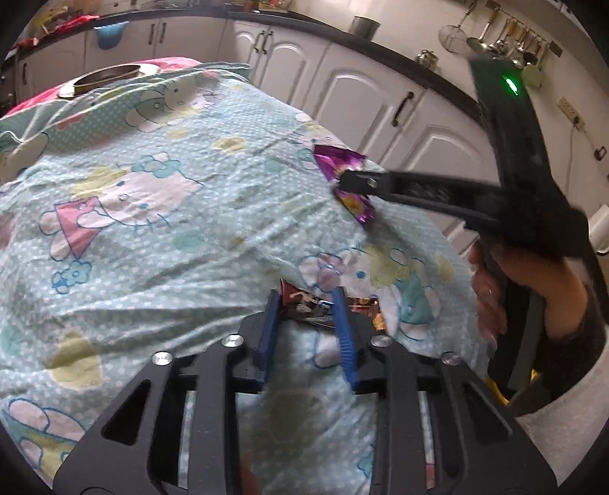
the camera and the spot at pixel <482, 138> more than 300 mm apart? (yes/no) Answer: Yes.
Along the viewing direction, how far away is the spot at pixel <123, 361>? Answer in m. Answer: Looks like 0.073 m.
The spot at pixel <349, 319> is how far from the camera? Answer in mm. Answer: Looks like 94 mm.
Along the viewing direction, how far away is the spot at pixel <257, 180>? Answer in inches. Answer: The camera is 7.1 in from the spot at pixel <257, 180>.
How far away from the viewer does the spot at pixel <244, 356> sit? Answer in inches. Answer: Maybe 3.0 in.
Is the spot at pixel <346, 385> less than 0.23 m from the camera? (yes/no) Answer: Yes.
